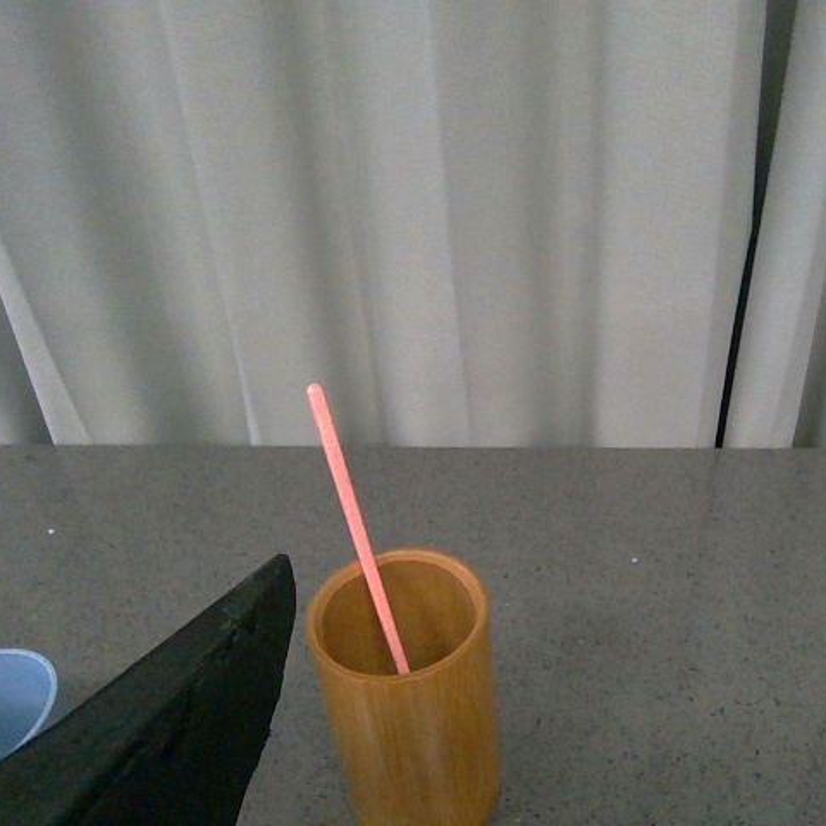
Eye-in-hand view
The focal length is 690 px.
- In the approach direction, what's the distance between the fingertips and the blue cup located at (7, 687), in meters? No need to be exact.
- About 0.13 m.
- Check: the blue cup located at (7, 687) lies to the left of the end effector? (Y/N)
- Y.
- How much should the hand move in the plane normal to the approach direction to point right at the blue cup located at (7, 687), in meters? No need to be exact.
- Left by 0.23 m, then down by 0.19 m.
